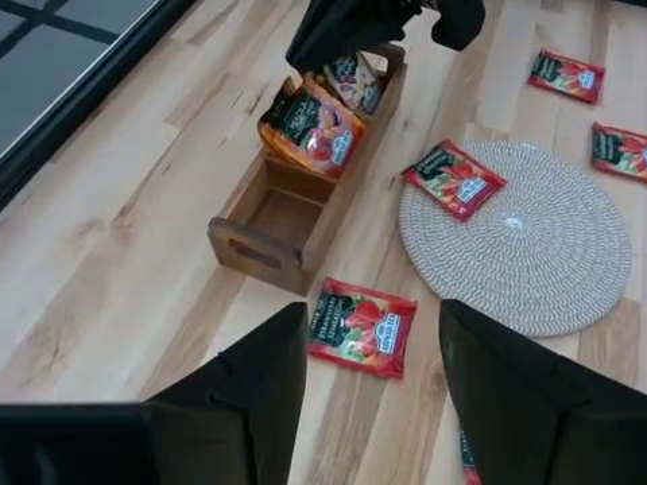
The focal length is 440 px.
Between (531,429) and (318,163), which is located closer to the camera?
(531,429)

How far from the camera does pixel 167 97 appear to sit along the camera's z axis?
1.502 ft

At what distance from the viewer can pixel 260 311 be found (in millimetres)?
341

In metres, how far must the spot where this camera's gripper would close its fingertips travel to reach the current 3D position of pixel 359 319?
0.227

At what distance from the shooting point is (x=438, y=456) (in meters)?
0.289

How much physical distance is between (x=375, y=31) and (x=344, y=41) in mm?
23

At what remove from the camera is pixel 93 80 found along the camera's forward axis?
448 millimetres

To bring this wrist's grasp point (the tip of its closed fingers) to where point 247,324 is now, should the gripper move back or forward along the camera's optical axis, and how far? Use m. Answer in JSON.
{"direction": "forward", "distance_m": 0.227}

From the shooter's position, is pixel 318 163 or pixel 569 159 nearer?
pixel 318 163

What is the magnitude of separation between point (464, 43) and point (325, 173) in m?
0.141

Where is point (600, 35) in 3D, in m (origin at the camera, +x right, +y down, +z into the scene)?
(0.340, -0.254, 0.523)

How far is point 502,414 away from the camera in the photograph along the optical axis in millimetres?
73

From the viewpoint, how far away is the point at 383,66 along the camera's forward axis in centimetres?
47.5

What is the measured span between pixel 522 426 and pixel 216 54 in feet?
1.681

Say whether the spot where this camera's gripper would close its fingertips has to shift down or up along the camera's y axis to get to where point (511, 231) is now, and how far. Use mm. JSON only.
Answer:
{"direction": "up", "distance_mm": 30}

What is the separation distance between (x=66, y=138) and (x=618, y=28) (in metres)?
0.644

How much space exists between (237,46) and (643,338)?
1.607 ft

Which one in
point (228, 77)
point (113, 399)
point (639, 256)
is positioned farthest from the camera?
point (228, 77)

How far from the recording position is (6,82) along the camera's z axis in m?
1.658

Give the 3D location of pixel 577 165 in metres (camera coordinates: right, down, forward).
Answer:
(0.249, -0.076, 0.419)

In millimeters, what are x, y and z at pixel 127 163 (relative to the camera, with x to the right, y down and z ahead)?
(-183, -74, 413)

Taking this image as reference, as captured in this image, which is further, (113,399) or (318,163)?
(318,163)

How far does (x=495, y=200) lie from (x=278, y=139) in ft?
0.652

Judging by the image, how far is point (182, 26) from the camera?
517mm

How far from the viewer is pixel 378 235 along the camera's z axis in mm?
377

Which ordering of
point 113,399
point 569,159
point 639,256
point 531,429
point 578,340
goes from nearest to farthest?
point 531,429, point 113,399, point 578,340, point 639,256, point 569,159

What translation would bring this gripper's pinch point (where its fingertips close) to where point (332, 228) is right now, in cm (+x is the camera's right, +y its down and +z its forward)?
(-0.6, -3.1, 23.8)
